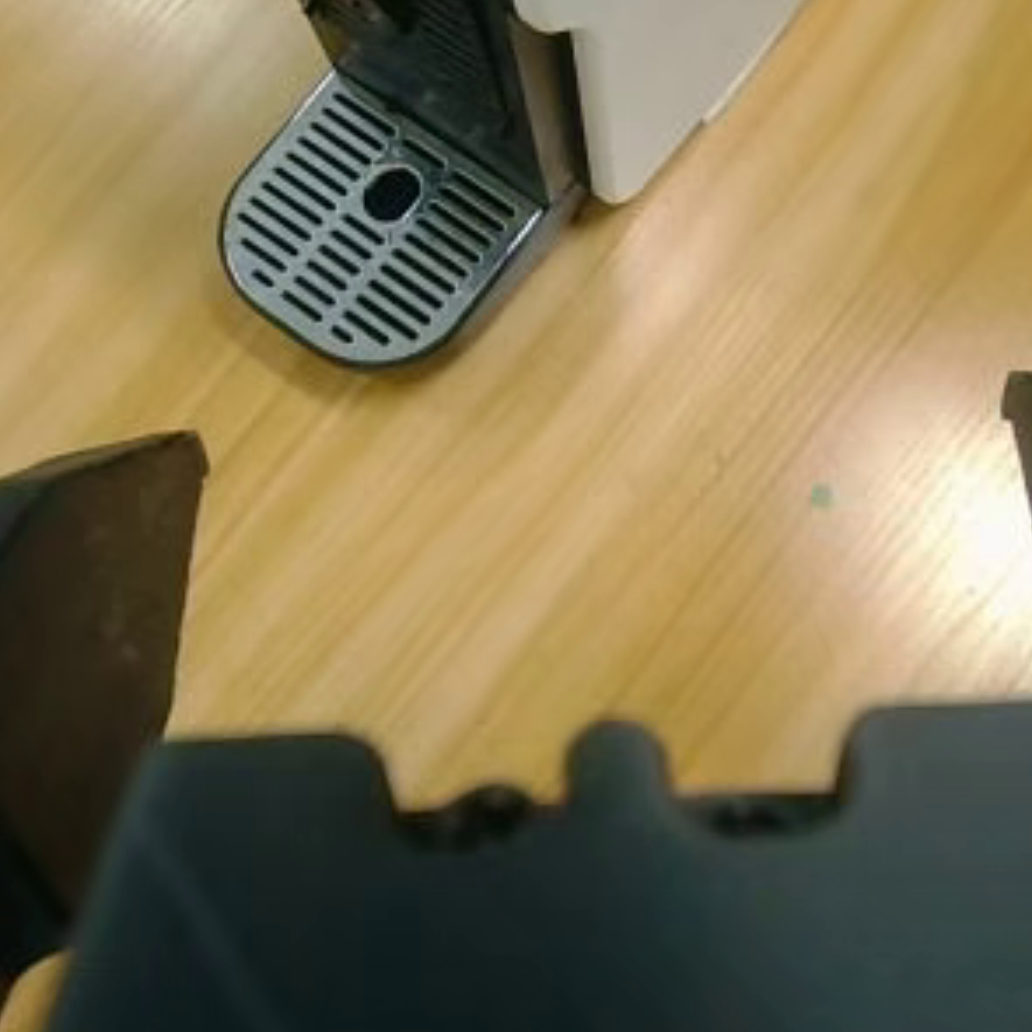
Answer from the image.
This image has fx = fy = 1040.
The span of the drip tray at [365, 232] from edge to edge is 8.4 centimetres.
